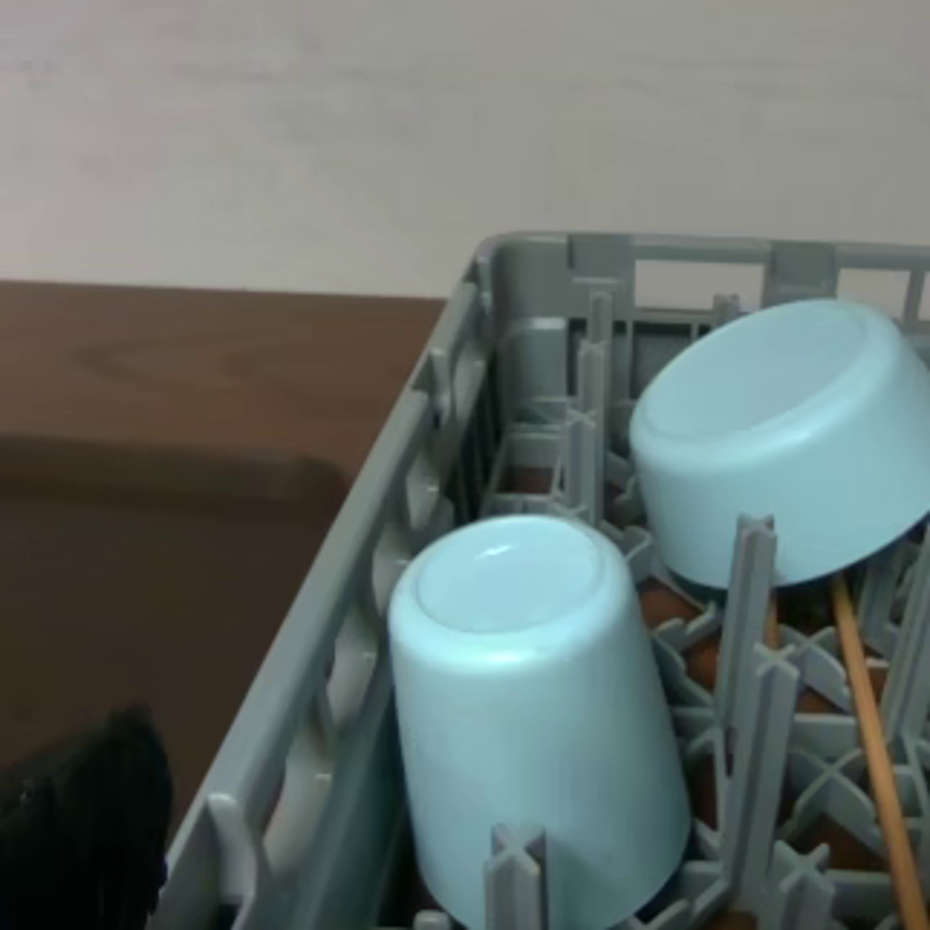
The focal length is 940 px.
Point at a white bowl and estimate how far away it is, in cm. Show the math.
Location: (795, 423)
Edge pixels: (657, 533), (919, 358)
Apparent size = √((919 - 657)² + (533 - 358)²) = 315 px
Actual size ≈ 10.2 cm
Depth = focal length × actual size / apparent size = 940 × 10.2 / 315 = 30.4 cm
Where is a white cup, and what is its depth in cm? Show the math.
Location: (538, 740)
Edge pixels: (403, 749), (666, 708)
Apparent size = √((666 - 403)² + (749 - 708)²) = 266 px
Actual size ≈ 6.2 cm
Depth = focal length × actual size / apparent size = 940 × 6.2 / 266 = 21.9 cm
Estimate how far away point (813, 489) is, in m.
0.28
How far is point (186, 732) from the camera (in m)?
0.30
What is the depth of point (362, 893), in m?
0.23
